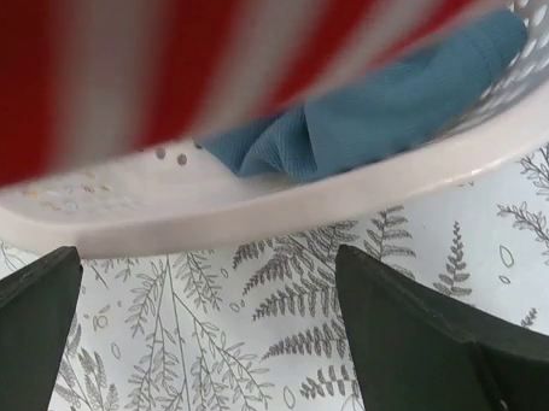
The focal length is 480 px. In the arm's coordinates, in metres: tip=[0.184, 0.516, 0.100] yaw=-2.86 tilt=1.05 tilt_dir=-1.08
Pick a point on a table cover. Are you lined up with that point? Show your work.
Table cover: at (501, 252)
Going straight down, the gripper lands at: (207, 257)
Offset right in the picture ≈ 0.097 m
Offset up in the picture ≈ 0.003 m
Picture right, in the arm's axes = (cos(yaw), sin(yaw)) = (cos(-2.86), sin(-2.86)) = (-0.961, -0.278)
Picture up, in the arm's axes = (-sin(yaw), cos(yaw)) = (0.278, -0.961)
Move = offset right · picture right + offset up · picture up = 0.097 · (-0.961, -0.278) + 0.003 · (0.278, -0.961) = (-0.092, -0.030) m
Goal = tip + move = (0.184, 0.516) + (-0.092, -0.030) = (0.092, 0.486) m
Distance to move = √((-0.092)² + (-0.030)²) = 0.097 m
Lined up (within 0.02 m)? 0.097 ≥ 0.02, so no
